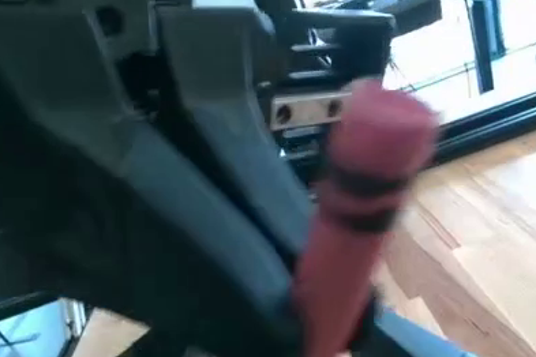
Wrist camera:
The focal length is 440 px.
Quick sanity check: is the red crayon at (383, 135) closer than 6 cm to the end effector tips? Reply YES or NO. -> NO
